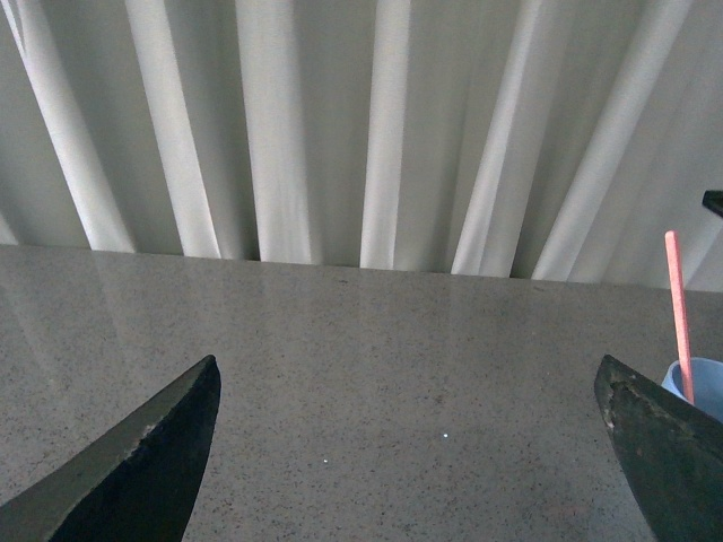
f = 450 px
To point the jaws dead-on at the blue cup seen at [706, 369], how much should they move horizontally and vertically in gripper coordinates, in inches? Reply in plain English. It's 11.0 inches to the right and 7.2 inches down.
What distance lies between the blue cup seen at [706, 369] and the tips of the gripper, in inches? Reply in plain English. Close to 15.4 inches.
